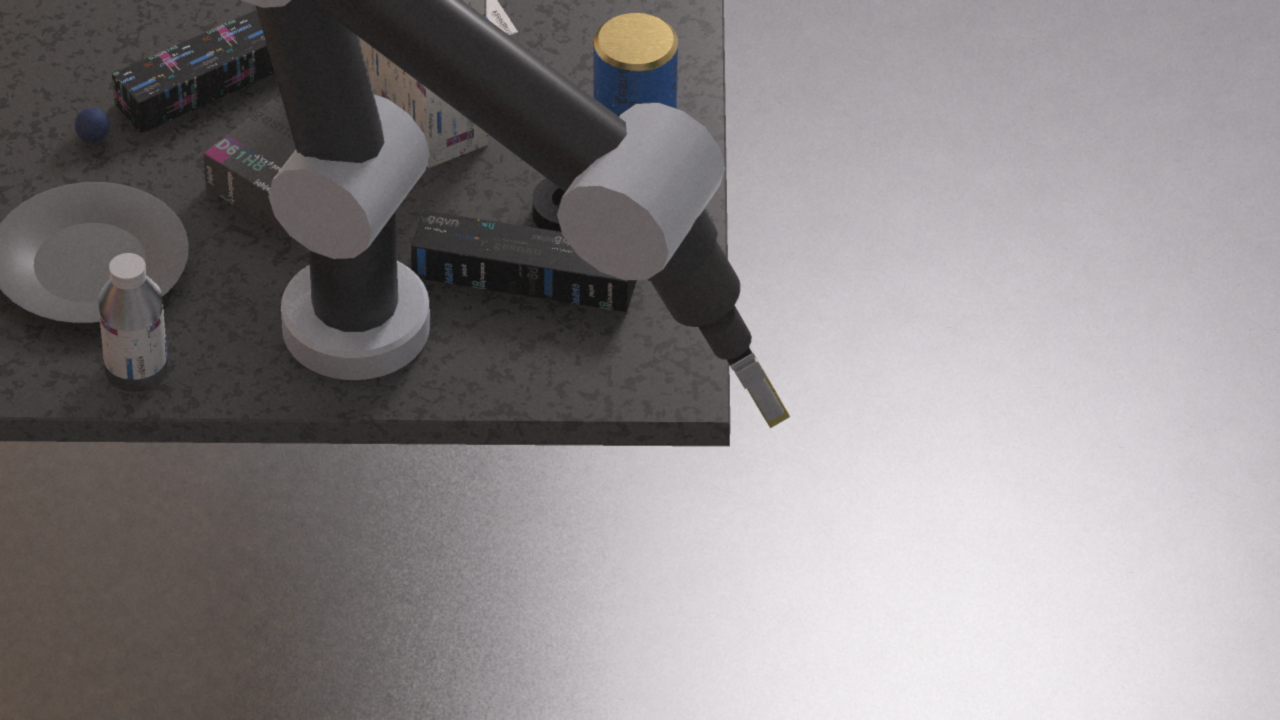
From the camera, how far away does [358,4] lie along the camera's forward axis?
4053 mm

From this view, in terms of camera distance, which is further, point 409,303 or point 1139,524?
point 1139,524

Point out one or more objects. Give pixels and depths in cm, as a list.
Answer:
- box (511, 262): 441.4 cm
- can (635, 62): 448.5 cm

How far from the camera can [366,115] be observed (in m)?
4.210

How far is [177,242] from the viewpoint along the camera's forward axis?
4.459 m

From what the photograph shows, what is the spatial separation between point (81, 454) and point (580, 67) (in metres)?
0.948

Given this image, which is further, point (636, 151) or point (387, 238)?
point (387, 238)

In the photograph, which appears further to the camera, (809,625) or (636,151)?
(809,625)

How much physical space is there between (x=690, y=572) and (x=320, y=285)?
39.23 inches

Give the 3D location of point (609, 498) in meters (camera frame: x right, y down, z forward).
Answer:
(-0.031, 0.143, 5.307)

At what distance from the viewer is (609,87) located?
450.9 cm

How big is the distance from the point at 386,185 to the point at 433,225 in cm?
20.8

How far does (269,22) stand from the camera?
413.8 cm

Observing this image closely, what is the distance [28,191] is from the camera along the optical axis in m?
4.523

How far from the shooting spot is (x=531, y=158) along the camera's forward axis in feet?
13.229

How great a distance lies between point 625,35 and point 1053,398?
1.058 m

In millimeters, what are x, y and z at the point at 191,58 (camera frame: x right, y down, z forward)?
(-399, -269, 4587)

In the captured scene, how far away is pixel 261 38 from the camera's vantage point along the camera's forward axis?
15.113 feet
